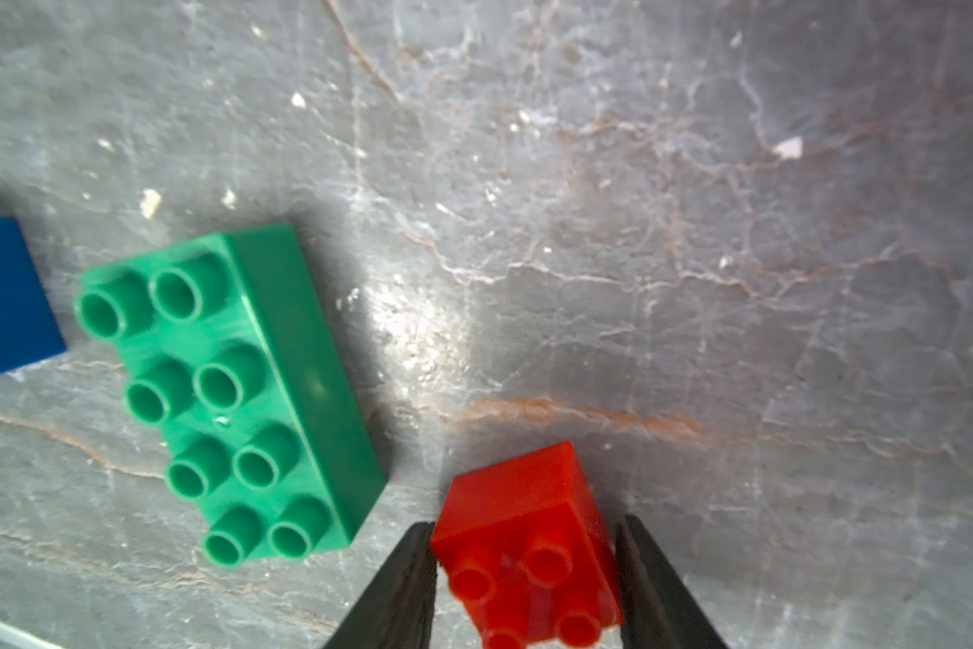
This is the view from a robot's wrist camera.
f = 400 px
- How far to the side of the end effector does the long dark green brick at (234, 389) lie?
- 55 millimeters to the left, approximately.
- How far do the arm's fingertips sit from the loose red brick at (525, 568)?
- Distance is 22 millimeters.
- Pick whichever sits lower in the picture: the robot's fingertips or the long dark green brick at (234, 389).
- In the picture, the robot's fingertips appear lower than the long dark green brick at (234, 389).
